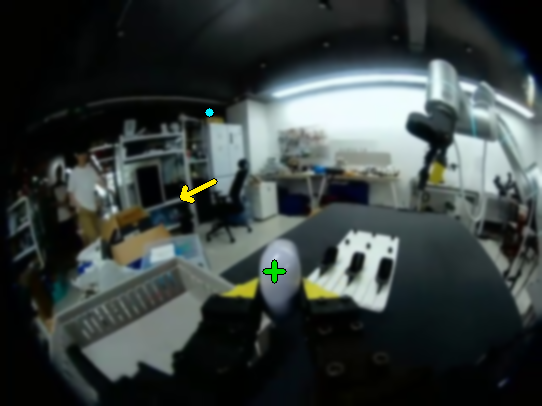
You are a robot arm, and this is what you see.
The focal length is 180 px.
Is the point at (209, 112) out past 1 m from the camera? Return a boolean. true
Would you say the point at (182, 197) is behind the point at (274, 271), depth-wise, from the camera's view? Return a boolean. true
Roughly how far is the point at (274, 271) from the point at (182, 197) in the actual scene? About 3.1 m.
